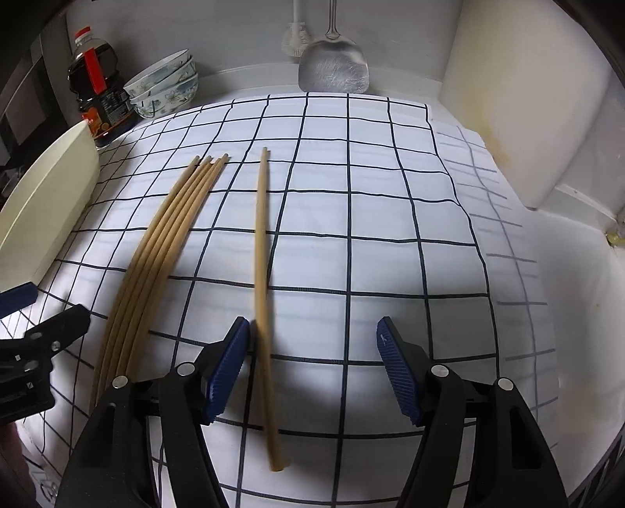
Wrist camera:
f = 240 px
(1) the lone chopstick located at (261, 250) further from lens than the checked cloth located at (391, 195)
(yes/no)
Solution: no
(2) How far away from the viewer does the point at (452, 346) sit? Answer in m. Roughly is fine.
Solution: Estimated at 0.11 metres.
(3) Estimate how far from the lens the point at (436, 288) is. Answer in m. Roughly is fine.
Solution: 0.13 metres or so.
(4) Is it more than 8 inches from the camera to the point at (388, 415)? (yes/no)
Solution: no
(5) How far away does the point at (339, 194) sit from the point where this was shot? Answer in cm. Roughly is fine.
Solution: 17 centimetres.
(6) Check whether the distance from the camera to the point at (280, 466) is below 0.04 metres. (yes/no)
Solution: no
